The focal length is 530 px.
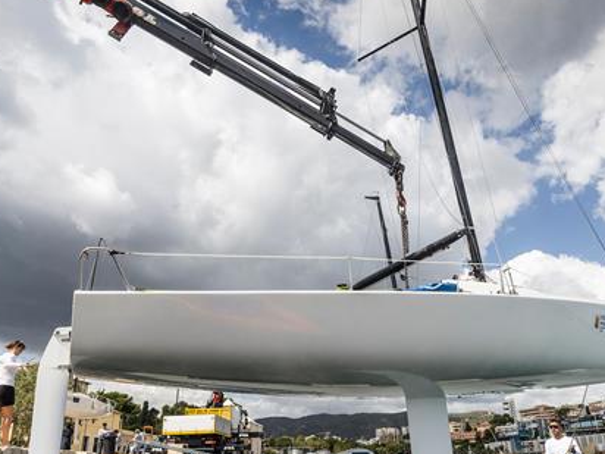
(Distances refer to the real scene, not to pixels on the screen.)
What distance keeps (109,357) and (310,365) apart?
228 centimetres

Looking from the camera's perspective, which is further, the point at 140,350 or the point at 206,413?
the point at 206,413

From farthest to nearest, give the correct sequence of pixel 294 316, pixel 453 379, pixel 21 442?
pixel 21 442, pixel 453 379, pixel 294 316

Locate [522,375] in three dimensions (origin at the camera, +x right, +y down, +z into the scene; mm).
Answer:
(2848, 1938, 6689)

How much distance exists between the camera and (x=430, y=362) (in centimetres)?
615

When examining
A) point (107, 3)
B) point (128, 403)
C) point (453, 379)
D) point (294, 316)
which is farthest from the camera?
point (128, 403)

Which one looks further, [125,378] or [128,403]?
[128,403]

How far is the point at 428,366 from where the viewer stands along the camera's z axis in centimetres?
623

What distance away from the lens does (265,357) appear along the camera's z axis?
595cm

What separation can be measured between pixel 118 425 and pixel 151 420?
28503 mm

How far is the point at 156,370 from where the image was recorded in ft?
20.4

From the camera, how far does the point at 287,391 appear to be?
7.45 m

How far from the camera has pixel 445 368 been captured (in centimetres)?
630

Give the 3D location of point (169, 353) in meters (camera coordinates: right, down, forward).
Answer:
(-1.47, 1.42, 5.80)

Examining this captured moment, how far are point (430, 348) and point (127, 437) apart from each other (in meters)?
19.4

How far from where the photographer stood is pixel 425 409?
6.89 meters

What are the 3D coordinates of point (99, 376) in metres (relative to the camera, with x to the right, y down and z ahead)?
(-2.48, 1.85, 6.38)

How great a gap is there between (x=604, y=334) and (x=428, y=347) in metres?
2.35

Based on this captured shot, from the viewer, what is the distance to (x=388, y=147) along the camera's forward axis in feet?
39.3

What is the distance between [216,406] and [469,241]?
853 cm

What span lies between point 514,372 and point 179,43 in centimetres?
757

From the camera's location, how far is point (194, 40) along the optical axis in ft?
31.4

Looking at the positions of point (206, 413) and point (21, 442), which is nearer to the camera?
point (206, 413)
